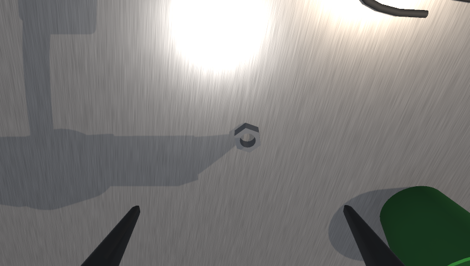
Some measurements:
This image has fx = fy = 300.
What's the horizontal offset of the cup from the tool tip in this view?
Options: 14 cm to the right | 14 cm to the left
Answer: 14 cm to the right
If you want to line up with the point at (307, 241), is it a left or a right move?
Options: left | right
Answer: right
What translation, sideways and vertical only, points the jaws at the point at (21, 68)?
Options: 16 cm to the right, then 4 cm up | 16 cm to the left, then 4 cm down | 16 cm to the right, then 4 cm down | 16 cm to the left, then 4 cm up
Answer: 16 cm to the left, then 4 cm up
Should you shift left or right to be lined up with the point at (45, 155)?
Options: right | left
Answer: left
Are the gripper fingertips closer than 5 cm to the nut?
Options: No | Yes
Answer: No
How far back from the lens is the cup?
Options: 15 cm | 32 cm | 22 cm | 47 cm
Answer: 22 cm
